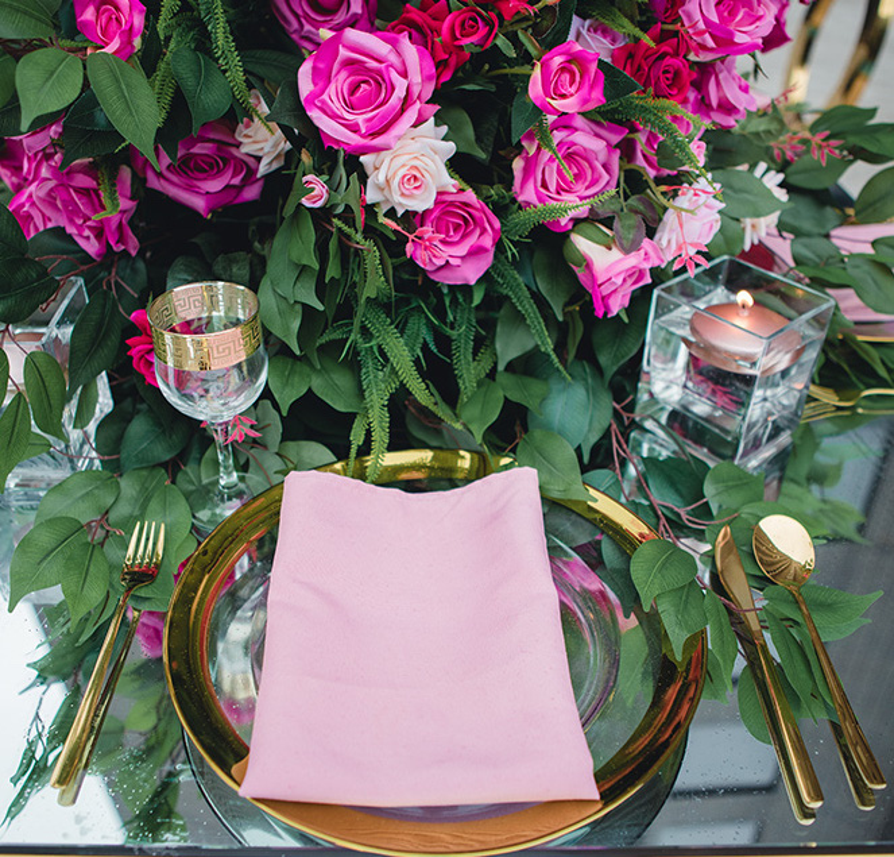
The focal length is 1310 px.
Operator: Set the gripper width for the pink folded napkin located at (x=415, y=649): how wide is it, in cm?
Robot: 19.5
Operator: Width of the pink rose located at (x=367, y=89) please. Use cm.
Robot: 8.1
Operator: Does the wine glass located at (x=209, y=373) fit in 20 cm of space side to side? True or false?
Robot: true
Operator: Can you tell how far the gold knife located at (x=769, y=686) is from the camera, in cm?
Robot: 78.5
